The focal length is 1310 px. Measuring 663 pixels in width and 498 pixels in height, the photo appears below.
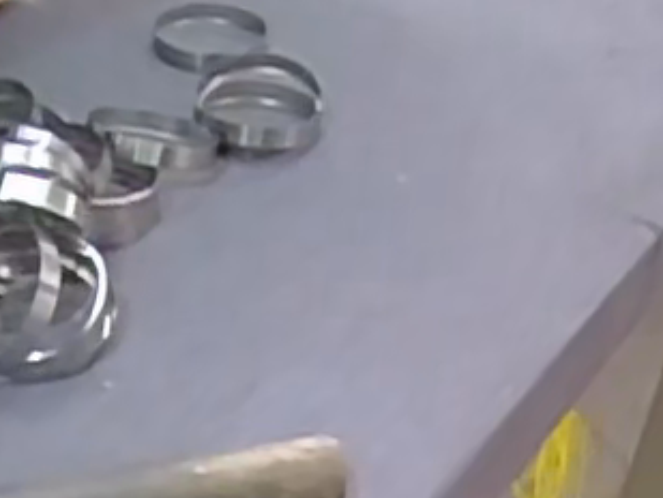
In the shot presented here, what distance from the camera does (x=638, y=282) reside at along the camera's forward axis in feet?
2.261

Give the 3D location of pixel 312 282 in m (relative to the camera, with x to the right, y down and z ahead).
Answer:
(-0.009, 0.016, 0.628)

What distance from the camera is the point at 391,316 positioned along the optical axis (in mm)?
619

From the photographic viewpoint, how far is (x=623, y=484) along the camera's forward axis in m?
1.285

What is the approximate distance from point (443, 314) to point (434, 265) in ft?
0.120

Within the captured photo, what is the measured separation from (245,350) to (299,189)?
5.44 inches

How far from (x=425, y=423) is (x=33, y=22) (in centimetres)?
43.1

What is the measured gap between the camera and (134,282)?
0.615 meters

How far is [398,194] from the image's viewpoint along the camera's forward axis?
0.693 meters

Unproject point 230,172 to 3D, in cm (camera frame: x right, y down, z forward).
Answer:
(-5.5, -4.1, 70.9)

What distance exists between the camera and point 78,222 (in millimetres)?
572

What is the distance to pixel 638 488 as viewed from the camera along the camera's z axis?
1298 mm

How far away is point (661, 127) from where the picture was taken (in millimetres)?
778

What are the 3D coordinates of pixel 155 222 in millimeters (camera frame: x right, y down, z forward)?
(-88, -13, 649)

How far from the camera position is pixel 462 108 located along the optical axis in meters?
0.767

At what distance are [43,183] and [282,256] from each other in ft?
0.464

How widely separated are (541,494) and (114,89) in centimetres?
35.7
